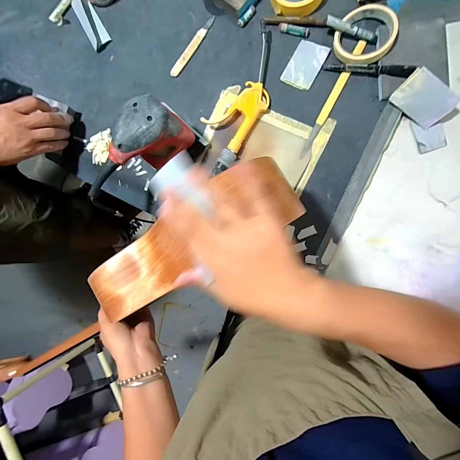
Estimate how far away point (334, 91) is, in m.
0.44
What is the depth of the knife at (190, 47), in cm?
47.3
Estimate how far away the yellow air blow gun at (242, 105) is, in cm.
45.3
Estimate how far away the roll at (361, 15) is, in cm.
41.4
